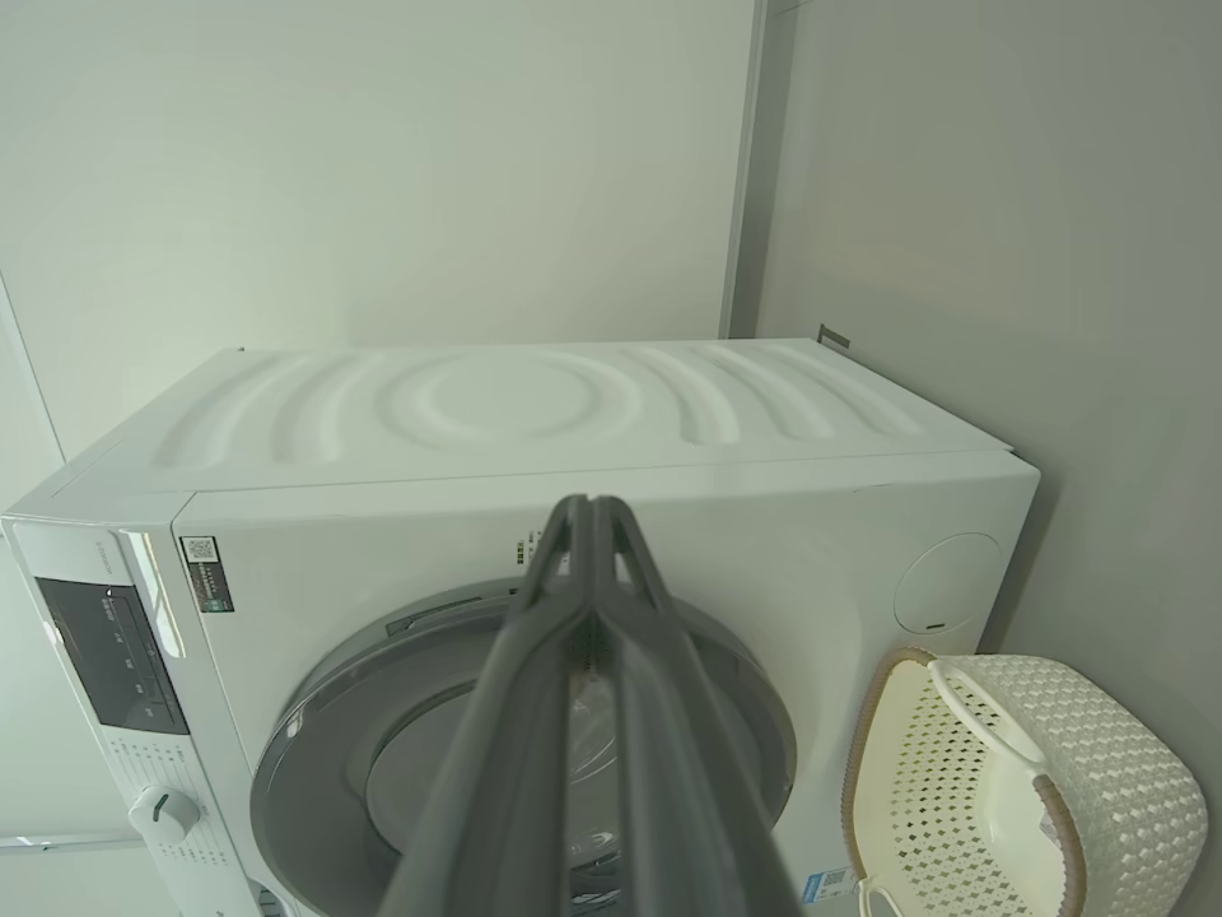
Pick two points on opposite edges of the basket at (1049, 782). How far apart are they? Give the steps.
True size ≈ 27.0 cm
Opposite edges: (845, 782), (1195, 782)
Apparent size = 1195 - 845 = 350 px
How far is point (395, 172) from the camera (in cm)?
87.0
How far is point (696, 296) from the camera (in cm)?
100.5
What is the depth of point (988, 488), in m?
0.507
